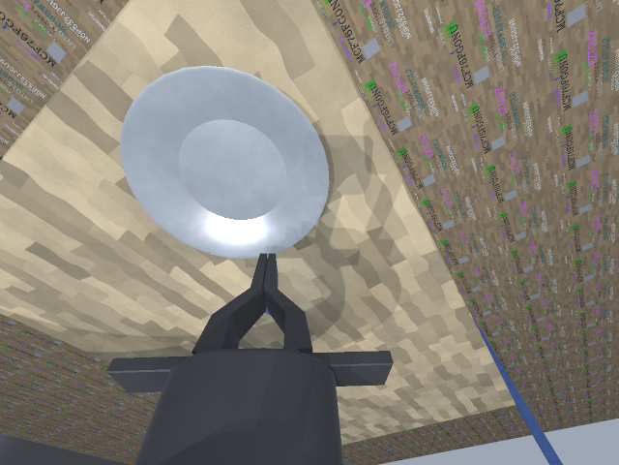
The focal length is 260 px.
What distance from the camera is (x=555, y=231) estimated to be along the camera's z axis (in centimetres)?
131.8

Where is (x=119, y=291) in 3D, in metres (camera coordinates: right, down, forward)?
(-0.232, 0.072, 0.318)

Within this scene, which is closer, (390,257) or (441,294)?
(390,257)

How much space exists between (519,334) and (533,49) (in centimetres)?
183.6

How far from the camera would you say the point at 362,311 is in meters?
0.350

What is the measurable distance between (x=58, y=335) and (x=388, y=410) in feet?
1.961

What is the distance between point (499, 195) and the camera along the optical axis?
1190mm

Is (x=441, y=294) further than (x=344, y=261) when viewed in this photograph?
Yes

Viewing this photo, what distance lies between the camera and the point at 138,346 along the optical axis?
390 mm

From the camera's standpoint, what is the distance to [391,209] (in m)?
0.256

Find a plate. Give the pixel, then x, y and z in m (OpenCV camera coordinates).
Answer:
(224, 162), at (-0.072, -0.059, 0.220)

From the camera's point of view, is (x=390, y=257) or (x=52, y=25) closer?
(x=390, y=257)

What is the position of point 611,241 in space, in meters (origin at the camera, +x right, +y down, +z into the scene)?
(1.587, 0.048, 1.366)

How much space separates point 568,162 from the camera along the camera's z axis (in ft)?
3.616

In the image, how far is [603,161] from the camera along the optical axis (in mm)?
1102

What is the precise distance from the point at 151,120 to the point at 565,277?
2.119 metres

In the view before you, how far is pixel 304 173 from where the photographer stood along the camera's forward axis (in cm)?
22.0

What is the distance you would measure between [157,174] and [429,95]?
102.2cm
